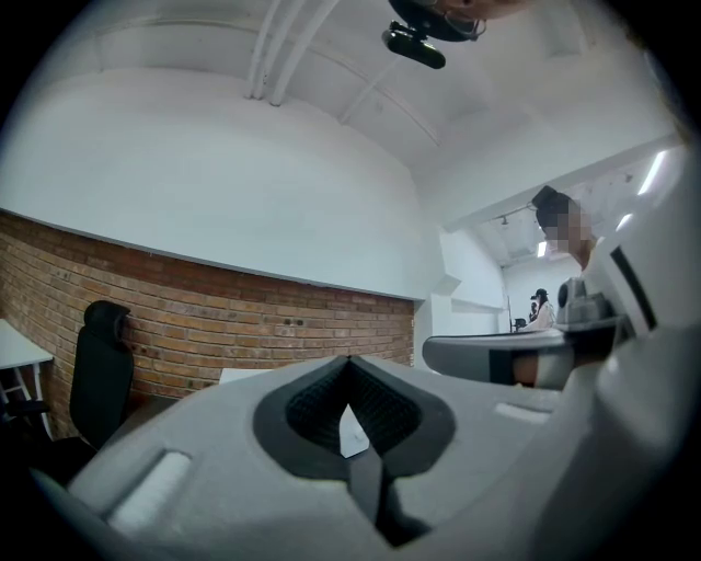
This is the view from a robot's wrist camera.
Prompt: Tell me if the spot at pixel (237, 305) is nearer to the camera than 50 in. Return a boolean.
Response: true

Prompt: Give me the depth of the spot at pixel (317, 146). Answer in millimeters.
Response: I'd say 1059 mm.

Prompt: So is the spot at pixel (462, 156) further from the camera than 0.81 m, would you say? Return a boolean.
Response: true

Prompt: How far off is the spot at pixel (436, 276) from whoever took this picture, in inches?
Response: It's 53.6 in away.

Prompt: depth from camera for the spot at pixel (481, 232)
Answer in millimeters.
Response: Around 3223 mm.

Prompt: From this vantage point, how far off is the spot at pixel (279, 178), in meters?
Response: The spot at pixel (279, 178) sits about 0.848 m away.

